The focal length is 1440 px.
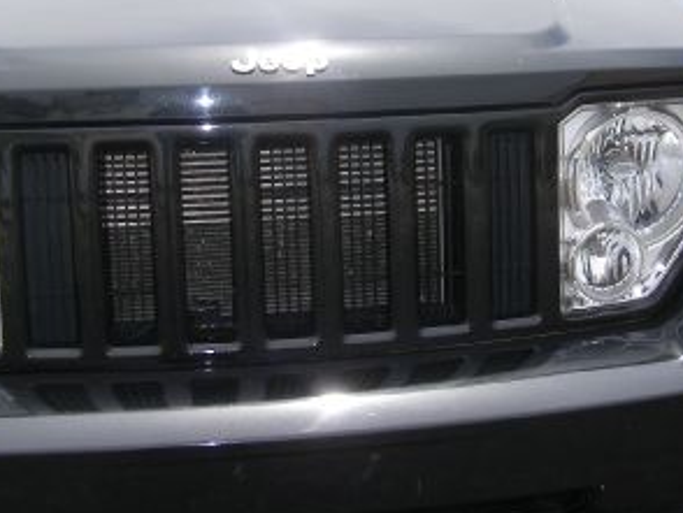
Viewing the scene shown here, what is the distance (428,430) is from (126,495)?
461mm

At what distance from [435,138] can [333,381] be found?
42cm

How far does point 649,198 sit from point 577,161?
0.16 meters

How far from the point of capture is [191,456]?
212 centimetres

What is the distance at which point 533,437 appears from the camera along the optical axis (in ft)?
7.39

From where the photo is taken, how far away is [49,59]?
2.22 m

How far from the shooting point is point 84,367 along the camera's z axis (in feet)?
7.40

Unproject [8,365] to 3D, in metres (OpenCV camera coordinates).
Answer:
(-0.52, 0.17, 2.25)

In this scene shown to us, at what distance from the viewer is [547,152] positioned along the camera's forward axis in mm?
2358

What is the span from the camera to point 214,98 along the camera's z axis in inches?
86.9

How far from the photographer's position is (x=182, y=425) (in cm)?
214

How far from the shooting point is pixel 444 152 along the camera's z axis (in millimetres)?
2328

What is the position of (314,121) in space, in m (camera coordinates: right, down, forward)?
(-0.04, -0.21, 2.23)

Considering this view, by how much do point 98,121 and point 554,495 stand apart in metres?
0.94

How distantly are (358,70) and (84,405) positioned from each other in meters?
0.67

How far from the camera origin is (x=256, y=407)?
2184mm

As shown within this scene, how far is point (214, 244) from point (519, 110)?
1.75 ft

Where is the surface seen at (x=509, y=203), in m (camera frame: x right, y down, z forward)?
(0.27, -0.09, 2.37)
